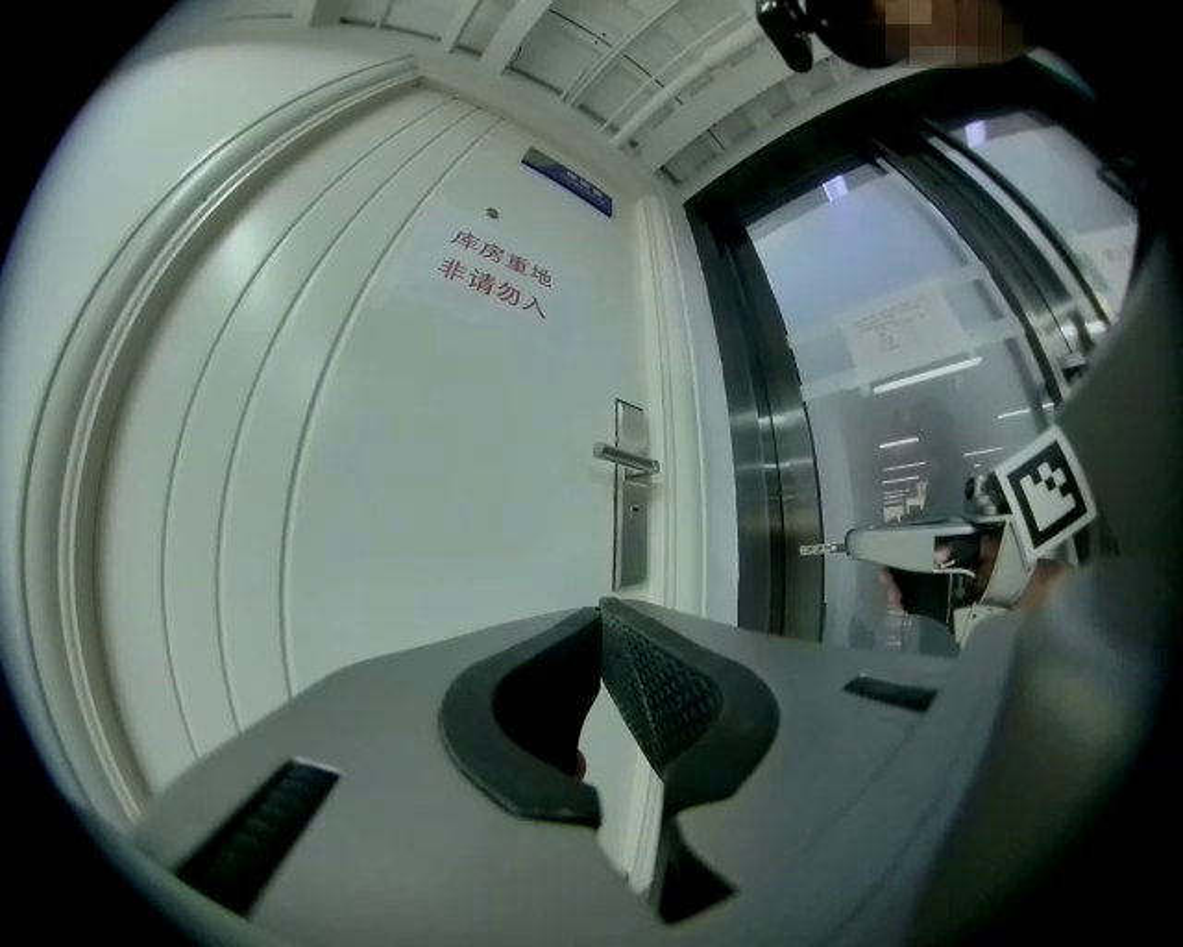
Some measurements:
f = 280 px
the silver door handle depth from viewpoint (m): 0.432
